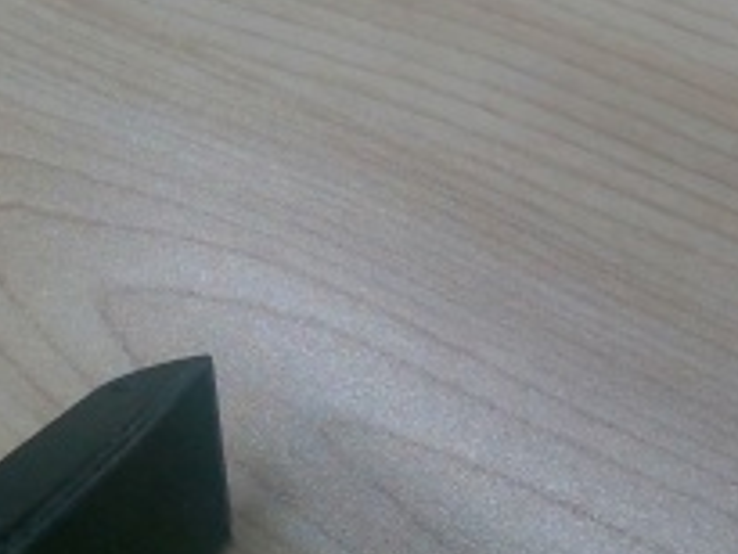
Which sits further from the lens, point 55,185 or point 570,296?
Answer:
point 55,185
Which sits further from the lens, point 66,516 or point 682,278?
Answer:
point 682,278
Which sits further from the lens, point 253,250 or point 261,19?
Answer:
point 261,19
I want to know how far point 343,455 is from the camera.
Answer:
about 10.2 centimeters
